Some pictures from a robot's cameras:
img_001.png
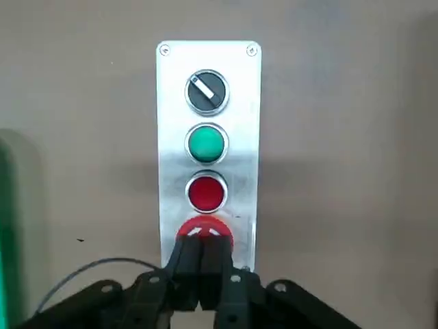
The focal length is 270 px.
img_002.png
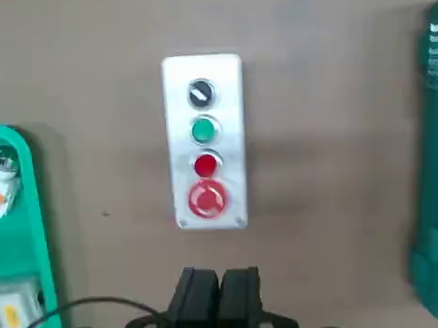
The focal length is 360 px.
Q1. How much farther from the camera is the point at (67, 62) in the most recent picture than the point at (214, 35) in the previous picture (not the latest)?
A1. 17.8 centimetres

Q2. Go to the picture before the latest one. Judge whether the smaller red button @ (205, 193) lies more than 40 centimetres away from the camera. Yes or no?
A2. no

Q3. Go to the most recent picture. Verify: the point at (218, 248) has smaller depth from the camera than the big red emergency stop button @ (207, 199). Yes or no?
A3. no

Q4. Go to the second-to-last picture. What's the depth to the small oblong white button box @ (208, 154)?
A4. ~17.7 centimetres

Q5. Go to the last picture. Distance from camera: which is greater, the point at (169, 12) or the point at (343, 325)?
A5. the point at (343, 325)

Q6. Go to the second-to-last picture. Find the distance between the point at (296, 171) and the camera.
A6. ~25.3 centimetres

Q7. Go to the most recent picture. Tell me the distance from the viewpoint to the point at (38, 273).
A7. ~47.1 centimetres

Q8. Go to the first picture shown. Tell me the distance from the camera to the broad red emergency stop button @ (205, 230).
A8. ~17.0 centimetres

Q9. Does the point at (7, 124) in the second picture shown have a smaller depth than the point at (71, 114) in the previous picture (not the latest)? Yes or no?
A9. no

